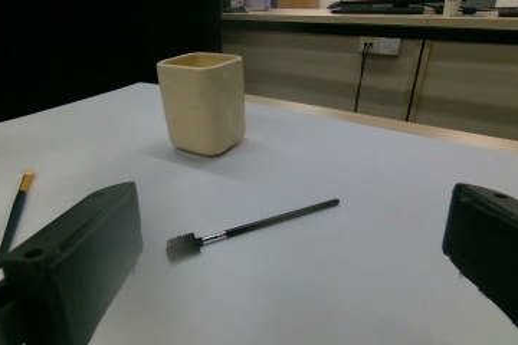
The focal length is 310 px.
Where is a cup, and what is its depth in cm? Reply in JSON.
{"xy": [200, 76], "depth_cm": 33.4}
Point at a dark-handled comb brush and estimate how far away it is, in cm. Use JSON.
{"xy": [186, 243], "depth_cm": 25.2}
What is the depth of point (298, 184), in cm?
33.1
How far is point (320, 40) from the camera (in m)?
1.47
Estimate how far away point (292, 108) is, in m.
0.59
